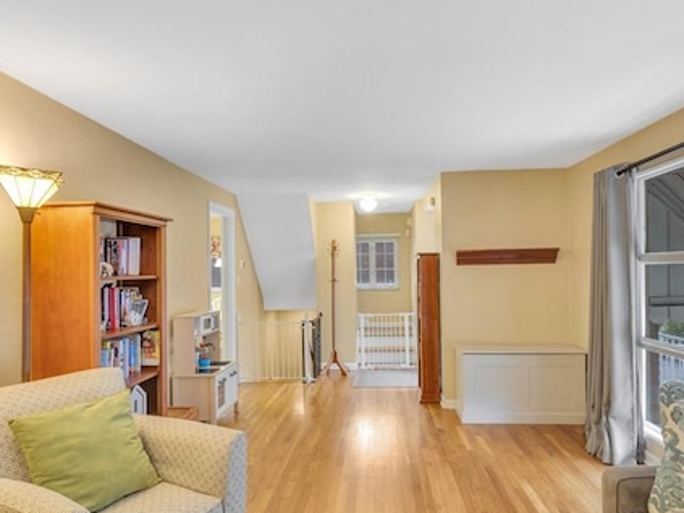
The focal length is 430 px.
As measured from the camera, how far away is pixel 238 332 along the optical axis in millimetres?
5531

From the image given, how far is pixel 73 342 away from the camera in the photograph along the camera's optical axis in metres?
2.25

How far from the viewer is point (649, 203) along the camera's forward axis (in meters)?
3.33

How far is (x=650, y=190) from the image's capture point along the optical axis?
10.9ft

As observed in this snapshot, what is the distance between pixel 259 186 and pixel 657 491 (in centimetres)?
458

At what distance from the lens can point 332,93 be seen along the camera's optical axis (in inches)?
97.5

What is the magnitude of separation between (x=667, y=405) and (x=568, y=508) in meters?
1.25

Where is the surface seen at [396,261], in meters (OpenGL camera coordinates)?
(1.05, -0.11, -8.06)

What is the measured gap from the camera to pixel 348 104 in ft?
8.66

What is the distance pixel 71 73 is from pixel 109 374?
152cm

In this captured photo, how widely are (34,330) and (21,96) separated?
48.8 inches

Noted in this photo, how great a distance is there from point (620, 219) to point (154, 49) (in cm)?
326

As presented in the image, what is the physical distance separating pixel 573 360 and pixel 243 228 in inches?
170

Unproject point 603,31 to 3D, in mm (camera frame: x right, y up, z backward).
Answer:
(1130, 962, -1858)

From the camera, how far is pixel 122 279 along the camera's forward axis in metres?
2.64

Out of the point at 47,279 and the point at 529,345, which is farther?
the point at 529,345

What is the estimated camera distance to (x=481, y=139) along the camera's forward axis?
3.40 meters

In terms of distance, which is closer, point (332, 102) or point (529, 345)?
point (332, 102)

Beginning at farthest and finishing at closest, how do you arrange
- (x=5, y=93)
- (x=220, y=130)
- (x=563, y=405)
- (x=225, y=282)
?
(x=225, y=282)
(x=563, y=405)
(x=220, y=130)
(x=5, y=93)

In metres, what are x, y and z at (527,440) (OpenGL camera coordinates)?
(1.57, -1.55, -3.50)

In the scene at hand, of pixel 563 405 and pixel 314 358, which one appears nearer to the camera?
pixel 563 405

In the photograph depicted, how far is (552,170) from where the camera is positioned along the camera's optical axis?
14.4 ft

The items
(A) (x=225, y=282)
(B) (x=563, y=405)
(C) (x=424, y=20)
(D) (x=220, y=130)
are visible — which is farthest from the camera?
(A) (x=225, y=282)
